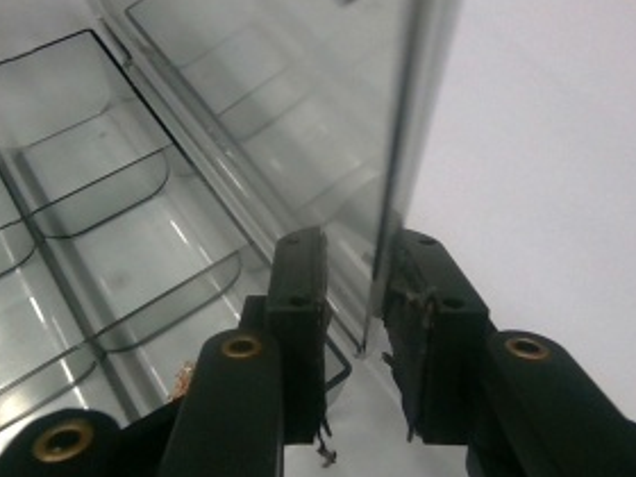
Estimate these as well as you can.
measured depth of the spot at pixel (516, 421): 6 cm
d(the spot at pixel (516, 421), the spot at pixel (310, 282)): 4 cm
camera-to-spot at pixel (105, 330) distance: 17 cm
